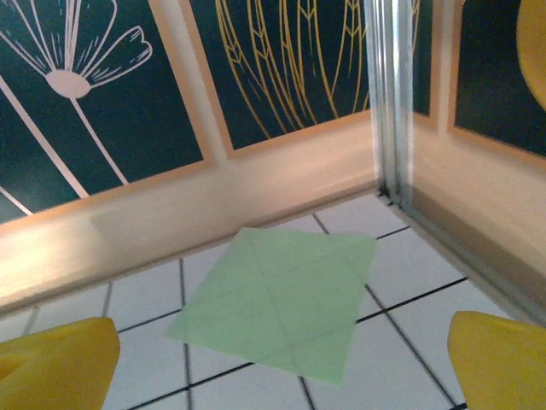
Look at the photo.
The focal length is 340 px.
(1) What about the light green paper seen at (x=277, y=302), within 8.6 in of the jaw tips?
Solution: no
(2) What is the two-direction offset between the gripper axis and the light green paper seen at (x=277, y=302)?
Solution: 0.1 in right, 7.3 in down
